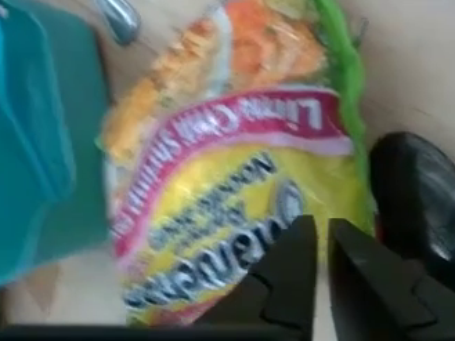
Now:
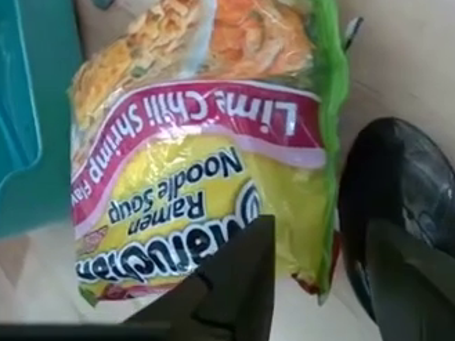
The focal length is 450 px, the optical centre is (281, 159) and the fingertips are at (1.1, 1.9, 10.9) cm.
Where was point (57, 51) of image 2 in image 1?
[85, 91]
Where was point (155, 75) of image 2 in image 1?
[183, 101]
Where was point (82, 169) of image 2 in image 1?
[121, 202]
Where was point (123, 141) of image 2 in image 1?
[162, 167]
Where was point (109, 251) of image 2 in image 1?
[157, 274]
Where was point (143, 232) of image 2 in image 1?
[188, 249]
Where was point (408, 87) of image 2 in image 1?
[415, 103]
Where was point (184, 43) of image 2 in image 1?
[206, 68]
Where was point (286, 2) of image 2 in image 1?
[295, 16]
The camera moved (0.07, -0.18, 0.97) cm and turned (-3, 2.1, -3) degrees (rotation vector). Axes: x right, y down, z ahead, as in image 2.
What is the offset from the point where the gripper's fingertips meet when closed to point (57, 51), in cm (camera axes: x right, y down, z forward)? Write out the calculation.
Same point in image 1: (85, 91)
Lens distortion: small
Corrected for the turn = (85, 91) rotated by (3, -2.1, 3) degrees = (68, 54)
Shift in x = 68 - 57 = 11 px
Pixels from centre = 68 - 281 = -213 px
Depth = (focal length * move right - pixels from centre * move ahead) / shift = (450 * 0.07 - (-213) * 0.97) / 11 = (31.5 - (-206.61)) / 11 = 238.11 / 11 = 21.6 cm
Right of the camera = (x - centre x) * depth / focal length = (57 - 281) * 21.6 / 450 = -10.8 cm
Down from the camera = (y - centre y) * depth / focal length = (51 - 159) * 21.6 / 450 = -5.2 cm
From the fingertips = (right, down, depth) - fingertips = (-10.8, -5.2, 21.6) - (1.1, 1.9, 10.9) = (-11.9, -7.1, 10.7) cm
Between the fingers? no
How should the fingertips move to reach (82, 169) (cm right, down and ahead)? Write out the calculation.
Same point in image 1: (121, 202)
Lens distortion: small, but the parallax is too slight for a reliable depth
Depth ~ 16.0 cm
Right of the camera = (x - centre x) * depth / focal length = (82 - 281) * 16.0 / 450 = -7.1 cm
Down from the camera = (y - centre y) * depth / focal length = (169 - 159) * 16.0 / 450 = 0.4 cm
From the fingertips = (right, down, depth) - fingertips = (-7.1, 0.4, 16.0) - (1.1, 1.9, 10.9) = (-8.2, -1.5, 5.1) cm
Between the fingers? no
